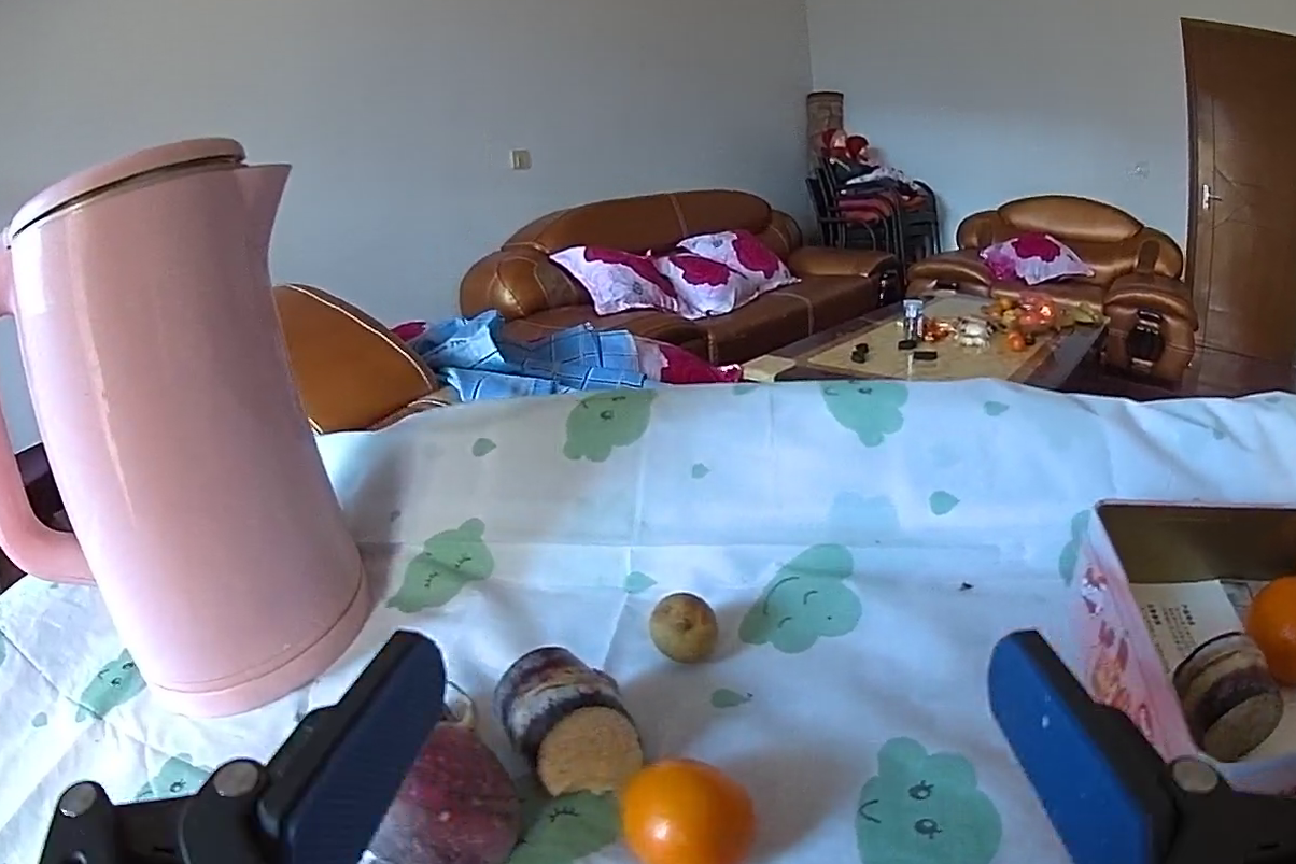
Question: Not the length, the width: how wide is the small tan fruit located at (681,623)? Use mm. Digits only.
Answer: 27

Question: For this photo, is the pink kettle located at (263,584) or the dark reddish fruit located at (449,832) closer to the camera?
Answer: dark reddish fruit

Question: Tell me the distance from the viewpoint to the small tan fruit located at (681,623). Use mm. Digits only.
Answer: 246

